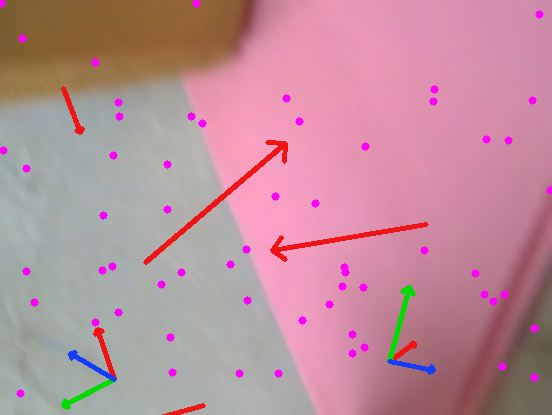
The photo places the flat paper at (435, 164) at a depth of 7.3 centimetres.
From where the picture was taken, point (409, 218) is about 7.7 centimetres away.
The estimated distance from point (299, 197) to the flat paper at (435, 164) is 2.3 centimetres.
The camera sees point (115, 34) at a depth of 7.2 centimetres.
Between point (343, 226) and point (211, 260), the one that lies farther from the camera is point (211, 260).
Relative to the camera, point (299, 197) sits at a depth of 9.0 centimetres.
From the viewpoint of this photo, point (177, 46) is 7.9 centimetres away.
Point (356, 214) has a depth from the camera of 8.3 centimetres.
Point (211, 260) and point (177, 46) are 4.1 centimetres apart.
